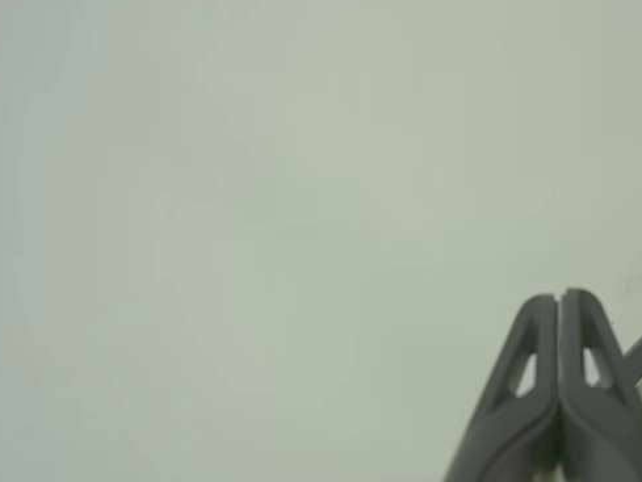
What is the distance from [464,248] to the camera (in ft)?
2.243

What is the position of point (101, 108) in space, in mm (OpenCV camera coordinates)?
(-179, -113, 648)

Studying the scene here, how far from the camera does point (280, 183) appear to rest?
2.203 feet

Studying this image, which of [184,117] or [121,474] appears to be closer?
[184,117]

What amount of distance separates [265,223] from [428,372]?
0.946 ft

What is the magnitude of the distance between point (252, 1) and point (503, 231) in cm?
30.9

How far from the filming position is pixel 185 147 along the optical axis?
0.664 m

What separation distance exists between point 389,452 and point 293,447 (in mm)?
138

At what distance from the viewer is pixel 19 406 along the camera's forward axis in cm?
99.6

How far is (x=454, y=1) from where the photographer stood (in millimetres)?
515

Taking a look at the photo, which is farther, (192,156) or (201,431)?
(201,431)

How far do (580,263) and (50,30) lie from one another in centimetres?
51.8

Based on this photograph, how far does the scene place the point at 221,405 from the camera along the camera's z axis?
3.029 feet

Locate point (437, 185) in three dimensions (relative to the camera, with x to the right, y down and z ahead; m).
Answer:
(0.112, -0.055, 0.636)

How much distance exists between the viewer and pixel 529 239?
0.656 meters

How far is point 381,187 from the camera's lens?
0.649 metres

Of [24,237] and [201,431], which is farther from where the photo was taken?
[201,431]

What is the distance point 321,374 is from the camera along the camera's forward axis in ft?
2.856

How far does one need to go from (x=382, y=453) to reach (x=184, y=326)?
0.353 meters

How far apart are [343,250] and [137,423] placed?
0.449 meters

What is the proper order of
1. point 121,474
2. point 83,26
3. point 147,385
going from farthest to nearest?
1. point 121,474
2. point 147,385
3. point 83,26

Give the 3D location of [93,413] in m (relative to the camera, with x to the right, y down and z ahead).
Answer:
(-0.296, 0.236, 0.994)

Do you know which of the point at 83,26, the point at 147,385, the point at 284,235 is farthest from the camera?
the point at 147,385
